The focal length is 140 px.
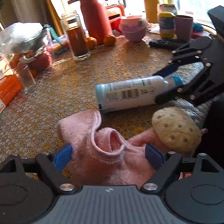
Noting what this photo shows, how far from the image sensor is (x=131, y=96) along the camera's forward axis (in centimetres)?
23.5

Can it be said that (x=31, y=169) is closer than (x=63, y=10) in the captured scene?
Yes

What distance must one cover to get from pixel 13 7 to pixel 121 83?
190.8 centimetres

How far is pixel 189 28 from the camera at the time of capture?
0.394 meters

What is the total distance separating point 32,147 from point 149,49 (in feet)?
1.464

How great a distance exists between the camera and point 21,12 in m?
1.129

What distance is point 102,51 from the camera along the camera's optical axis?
1.614 feet

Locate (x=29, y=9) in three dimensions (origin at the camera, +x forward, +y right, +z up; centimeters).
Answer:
(113.6, -96.1, 120.1)

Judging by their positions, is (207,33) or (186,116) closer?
(186,116)

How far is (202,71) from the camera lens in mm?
175

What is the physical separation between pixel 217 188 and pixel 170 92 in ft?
0.609

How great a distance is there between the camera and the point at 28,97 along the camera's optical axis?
0.379m

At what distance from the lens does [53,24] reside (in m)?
1.330

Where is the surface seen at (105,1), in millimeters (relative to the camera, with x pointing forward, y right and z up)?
(488, -27, 484)

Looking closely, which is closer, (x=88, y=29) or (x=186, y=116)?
(x=186, y=116)

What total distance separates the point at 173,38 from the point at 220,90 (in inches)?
15.57

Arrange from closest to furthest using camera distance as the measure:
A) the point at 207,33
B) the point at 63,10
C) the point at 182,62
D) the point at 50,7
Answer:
1. the point at 182,62
2. the point at 207,33
3. the point at 50,7
4. the point at 63,10

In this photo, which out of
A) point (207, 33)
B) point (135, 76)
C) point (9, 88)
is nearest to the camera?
point (135, 76)

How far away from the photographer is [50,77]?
43.4cm

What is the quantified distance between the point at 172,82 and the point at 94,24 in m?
0.429

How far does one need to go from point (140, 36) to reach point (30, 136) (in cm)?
48.2

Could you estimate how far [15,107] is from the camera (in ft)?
1.185

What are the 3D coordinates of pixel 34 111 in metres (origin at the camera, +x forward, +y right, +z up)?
(0.324, -0.197, 0.000)
